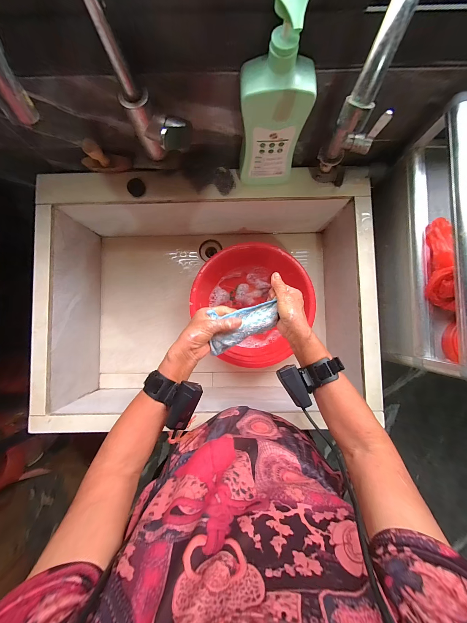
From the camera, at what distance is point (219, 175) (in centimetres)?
50.4

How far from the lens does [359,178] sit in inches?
20.38

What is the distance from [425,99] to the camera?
413 millimetres

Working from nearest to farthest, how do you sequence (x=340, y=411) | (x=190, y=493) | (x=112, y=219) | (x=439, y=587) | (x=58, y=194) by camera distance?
(x=439, y=587), (x=190, y=493), (x=340, y=411), (x=58, y=194), (x=112, y=219)

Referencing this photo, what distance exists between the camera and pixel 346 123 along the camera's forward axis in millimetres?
213

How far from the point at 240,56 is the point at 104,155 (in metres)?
0.316

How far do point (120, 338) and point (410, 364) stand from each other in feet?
2.295

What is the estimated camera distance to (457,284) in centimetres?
36.4

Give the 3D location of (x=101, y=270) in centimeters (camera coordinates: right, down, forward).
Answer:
(-38.0, -11.9, 69.2)

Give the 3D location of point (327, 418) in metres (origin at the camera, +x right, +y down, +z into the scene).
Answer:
(0.149, 0.170, 0.380)

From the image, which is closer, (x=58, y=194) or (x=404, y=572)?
(x=404, y=572)

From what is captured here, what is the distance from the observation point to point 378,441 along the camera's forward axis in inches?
12.96

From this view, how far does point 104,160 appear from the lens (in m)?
0.491

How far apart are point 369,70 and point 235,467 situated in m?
0.410

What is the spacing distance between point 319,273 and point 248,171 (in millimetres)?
362

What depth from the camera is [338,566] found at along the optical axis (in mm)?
206

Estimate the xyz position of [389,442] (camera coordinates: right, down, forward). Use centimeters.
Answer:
(21.6, 18.1, 33.1)

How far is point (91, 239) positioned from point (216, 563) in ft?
2.364

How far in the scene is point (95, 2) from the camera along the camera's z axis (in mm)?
251

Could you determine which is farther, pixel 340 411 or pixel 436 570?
pixel 340 411

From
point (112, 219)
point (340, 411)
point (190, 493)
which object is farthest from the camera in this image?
point (112, 219)

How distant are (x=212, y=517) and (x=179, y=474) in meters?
0.088

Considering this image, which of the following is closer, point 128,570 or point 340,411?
point 128,570
